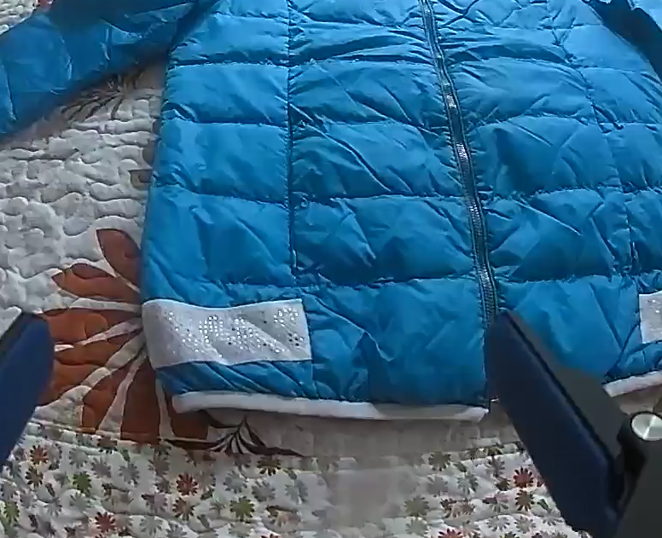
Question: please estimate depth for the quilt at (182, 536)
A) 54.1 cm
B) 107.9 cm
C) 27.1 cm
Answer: C

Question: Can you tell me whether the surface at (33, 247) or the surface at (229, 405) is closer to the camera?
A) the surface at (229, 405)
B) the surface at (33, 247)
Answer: A

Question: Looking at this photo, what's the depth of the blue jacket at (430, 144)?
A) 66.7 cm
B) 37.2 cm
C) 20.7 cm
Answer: B

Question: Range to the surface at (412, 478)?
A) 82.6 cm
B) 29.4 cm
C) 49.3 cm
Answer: B

